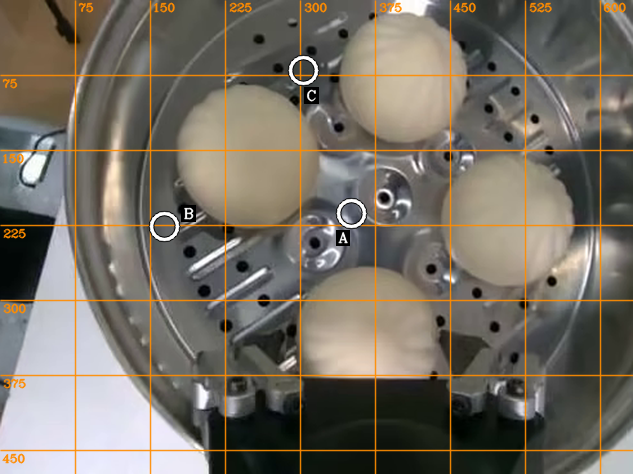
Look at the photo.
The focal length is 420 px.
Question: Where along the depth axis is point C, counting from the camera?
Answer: 265 mm.

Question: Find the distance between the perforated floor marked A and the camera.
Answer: 249 mm.

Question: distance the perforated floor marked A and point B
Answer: 105 mm.

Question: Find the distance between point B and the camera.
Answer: 236 mm.

